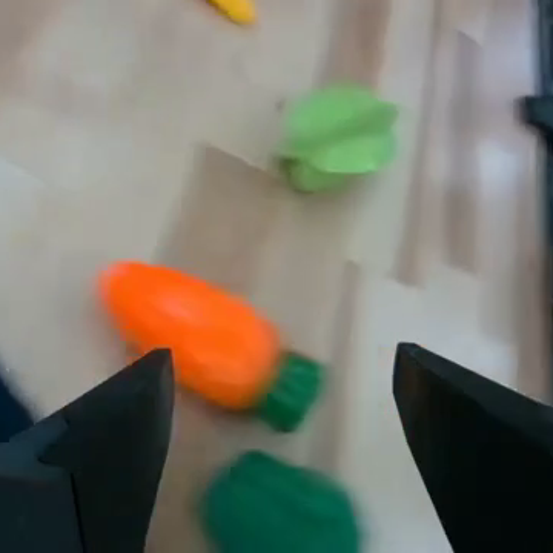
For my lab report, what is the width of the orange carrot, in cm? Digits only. 3.7
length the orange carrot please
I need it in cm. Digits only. 8.9
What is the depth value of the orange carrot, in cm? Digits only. 17.4
